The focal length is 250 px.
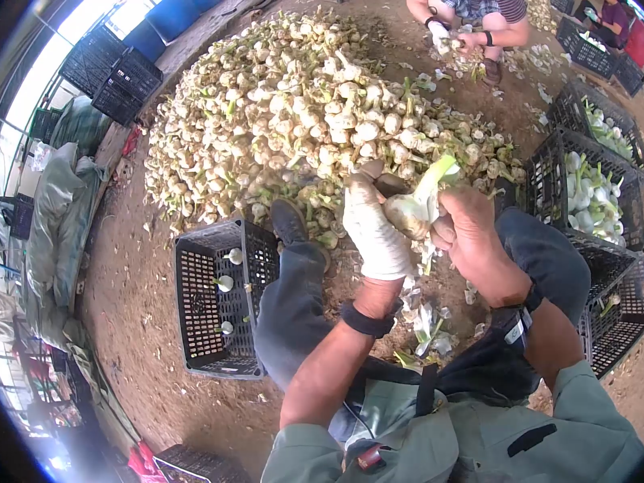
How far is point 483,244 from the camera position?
21.5cm

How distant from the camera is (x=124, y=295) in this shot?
43.87 inches

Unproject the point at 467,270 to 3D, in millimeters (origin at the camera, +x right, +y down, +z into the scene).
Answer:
(167, 35, 248)

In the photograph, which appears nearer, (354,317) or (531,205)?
(354,317)

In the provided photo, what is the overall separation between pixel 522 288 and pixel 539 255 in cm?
18.9

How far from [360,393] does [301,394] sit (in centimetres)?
15.6

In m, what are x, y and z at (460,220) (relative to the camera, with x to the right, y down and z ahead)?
(0.145, -0.021, 0.230)

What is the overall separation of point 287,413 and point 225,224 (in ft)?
1.78

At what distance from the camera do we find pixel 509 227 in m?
0.49

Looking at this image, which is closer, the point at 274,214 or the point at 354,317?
the point at 354,317

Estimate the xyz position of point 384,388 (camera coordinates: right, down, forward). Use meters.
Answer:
(0.112, 0.277, 0.393)

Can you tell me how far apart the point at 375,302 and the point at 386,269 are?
0.144ft

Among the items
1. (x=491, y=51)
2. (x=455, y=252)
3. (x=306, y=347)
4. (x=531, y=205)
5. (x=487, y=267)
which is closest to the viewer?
(x=487, y=267)

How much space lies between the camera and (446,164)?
22.9 cm

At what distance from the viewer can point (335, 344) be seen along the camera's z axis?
11.01 inches

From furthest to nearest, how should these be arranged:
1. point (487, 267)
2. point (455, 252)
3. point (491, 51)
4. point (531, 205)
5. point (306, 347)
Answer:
1. point (491, 51)
2. point (531, 205)
3. point (306, 347)
4. point (455, 252)
5. point (487, 267)

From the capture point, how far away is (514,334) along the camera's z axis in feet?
0.64

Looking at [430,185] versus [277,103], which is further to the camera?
[277,103]

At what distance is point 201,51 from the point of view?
1349mm

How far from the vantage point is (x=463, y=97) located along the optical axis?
0.76 meters

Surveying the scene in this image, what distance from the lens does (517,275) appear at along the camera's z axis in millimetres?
210

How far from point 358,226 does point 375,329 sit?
0.12 m

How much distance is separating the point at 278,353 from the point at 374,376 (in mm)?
192
